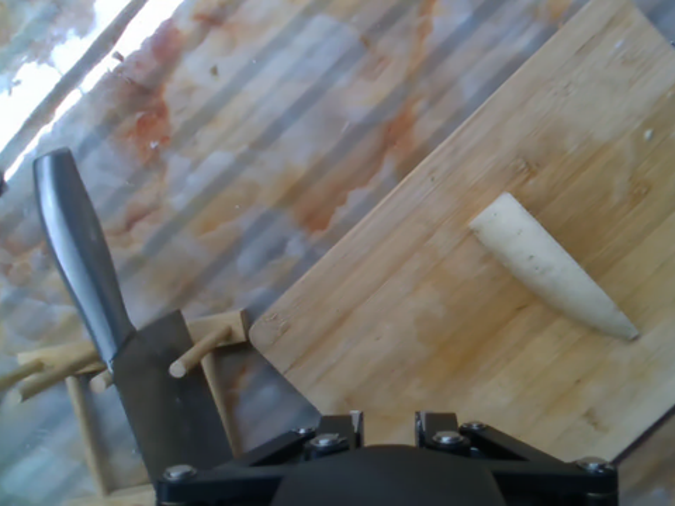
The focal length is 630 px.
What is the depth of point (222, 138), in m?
0.44
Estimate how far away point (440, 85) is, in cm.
43.4
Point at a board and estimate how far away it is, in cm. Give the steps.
Position in the image: (409, 331)
Edges: (428, 159), (667, 411)
Span in the image = √((667 - 428)² + (411 - 159)²) = 347 px
Physical span ≈ 23.5 cm
Distance = focal length · physical span / span in the image = 630 · 23.5 / 347 = 42.7 cm
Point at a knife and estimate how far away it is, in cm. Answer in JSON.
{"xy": [168, 402], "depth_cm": 39.3}
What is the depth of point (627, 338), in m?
0.43
